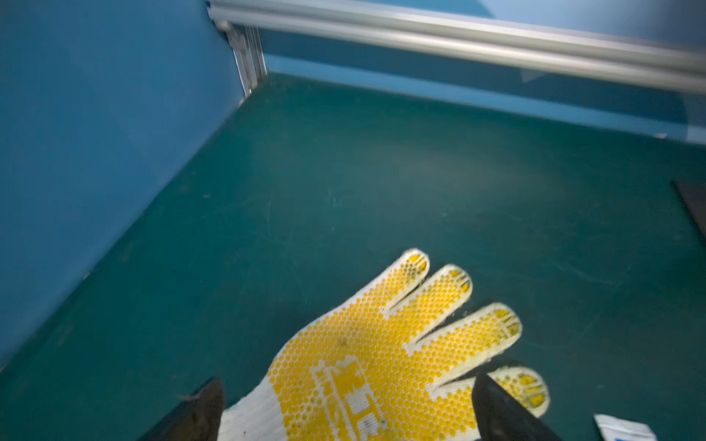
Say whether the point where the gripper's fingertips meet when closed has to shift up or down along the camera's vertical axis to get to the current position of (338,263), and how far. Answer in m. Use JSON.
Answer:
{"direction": "up", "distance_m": 0.032}

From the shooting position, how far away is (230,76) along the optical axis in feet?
1.18

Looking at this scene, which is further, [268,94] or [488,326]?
[268,94]

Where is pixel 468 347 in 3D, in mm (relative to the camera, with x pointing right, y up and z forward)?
(84, -69, 172)

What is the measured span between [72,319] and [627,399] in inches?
15.36

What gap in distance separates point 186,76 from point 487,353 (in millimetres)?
413

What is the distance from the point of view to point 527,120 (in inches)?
13.14

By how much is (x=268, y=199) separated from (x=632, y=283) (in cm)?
32.9

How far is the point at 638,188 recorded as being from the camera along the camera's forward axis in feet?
0.89

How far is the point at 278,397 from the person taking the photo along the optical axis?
0.15 meters

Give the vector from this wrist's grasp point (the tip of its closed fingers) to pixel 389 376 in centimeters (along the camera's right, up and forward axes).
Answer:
(2.7, -3.2, 6.6)

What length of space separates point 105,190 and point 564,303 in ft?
1.39

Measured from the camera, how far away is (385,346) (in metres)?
0.17

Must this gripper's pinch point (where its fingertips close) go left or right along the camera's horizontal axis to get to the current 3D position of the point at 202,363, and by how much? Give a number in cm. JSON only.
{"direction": "left", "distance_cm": 9.9}

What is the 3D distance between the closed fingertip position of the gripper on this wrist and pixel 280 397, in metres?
0.08

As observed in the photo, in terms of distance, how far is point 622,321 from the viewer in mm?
190

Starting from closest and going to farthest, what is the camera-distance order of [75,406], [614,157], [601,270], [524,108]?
1. [75,406]
2. [601,270]
3. [614,157]
4. [524,108]

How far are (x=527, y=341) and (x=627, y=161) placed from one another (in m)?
0.28

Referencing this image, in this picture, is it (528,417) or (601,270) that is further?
(601,270)

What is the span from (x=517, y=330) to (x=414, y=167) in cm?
17.5

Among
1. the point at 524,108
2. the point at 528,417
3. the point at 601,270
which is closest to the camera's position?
the point at 528,417

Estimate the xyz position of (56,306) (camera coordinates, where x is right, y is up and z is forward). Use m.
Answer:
(-0.227, -0.047, 0.192)

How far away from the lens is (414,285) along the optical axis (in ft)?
0.64

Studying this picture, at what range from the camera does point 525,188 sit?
0.864 feet

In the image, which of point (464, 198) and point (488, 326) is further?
point (464, 198)

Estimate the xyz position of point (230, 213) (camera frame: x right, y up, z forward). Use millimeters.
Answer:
(-112, 24, 236)

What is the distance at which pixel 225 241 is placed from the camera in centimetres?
21.9
